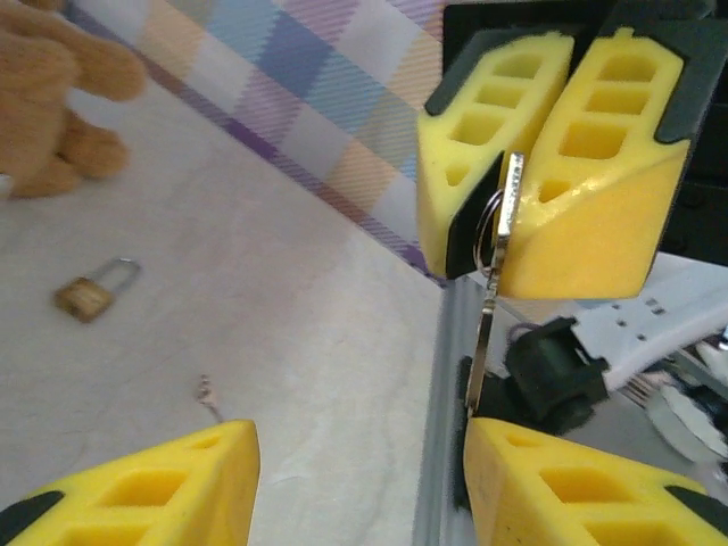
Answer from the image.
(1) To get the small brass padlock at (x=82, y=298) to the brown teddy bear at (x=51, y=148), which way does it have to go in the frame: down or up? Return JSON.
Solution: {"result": "up"}
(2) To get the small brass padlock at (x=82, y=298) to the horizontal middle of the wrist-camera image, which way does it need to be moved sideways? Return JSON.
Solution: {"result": "right"}
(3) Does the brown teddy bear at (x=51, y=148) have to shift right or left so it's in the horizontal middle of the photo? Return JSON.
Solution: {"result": "right"}
